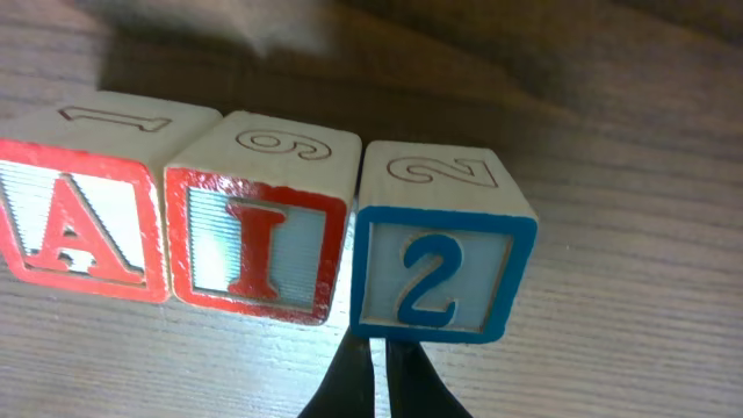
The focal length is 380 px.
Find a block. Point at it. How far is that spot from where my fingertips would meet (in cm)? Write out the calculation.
Where the fingertips would meet: at (366, 345), depth ≈ 9.5 cm
Block: at (88, 149), depth ≈ 5.8 cm
Ahead = object depth - fingertip depth = 5.8 - 9.5 = -3.7 cm
Right of the fingertips ≈ -4.3 cm
Down from the fingertips ≈ -4.4 cm
Straight-line distance = √(ahead² + right² + down²) = √((-3.7)² + (-4.3)² + (-4.4)²) = 7.2 cm
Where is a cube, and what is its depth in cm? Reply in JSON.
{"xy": [261, 179], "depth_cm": 5.8}
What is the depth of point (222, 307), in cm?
7.0
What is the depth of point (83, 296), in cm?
11.4
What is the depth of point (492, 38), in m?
0.073
